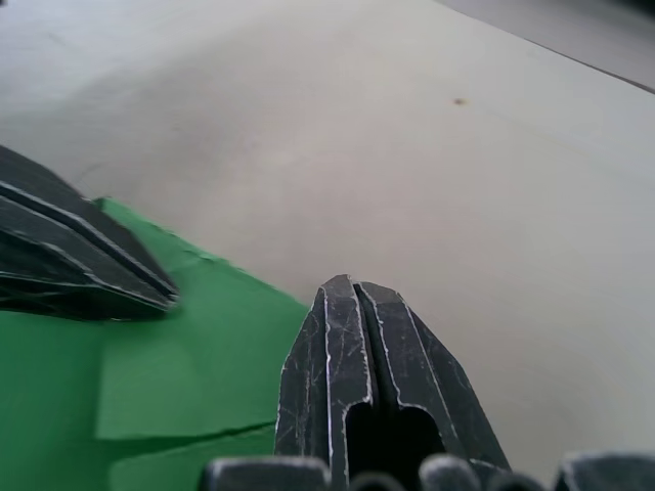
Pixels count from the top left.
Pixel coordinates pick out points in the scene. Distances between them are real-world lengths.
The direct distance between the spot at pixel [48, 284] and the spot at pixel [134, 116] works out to 10.5 cm.
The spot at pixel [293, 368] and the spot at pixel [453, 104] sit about 15.6 cm from each other.
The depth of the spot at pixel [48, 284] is 8.5 cm.
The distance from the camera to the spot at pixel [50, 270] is 8.4 cm.
